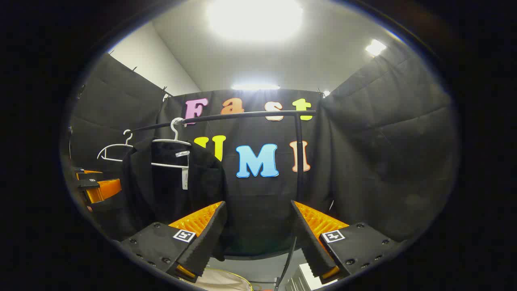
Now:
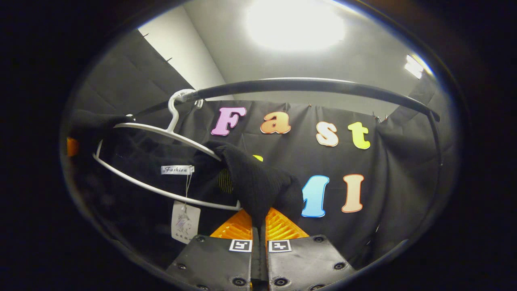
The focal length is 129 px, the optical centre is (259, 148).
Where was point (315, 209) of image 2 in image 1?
[270, 170]
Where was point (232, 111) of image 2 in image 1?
[196, 103]
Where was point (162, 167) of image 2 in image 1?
[176, 154]
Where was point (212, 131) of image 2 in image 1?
hidden
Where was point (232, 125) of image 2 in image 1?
[198, 114]
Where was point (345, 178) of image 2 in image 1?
[290, 144]
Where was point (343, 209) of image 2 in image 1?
[293, 169]
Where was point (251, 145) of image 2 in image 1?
[215, 128]
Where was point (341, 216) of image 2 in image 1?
[293, 174]
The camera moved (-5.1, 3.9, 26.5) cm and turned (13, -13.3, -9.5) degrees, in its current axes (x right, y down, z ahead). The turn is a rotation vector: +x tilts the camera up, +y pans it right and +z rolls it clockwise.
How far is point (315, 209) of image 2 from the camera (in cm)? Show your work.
Match in image 1: (270, 170)
Lens distortion: too large to triangulate
Estimated depth ≈ 55.6 cm
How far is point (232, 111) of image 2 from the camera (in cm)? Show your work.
Match in image 1: (196, 103)
Lens distortion: too large to triangulate
Estimated depth ≈ 107.5 cm
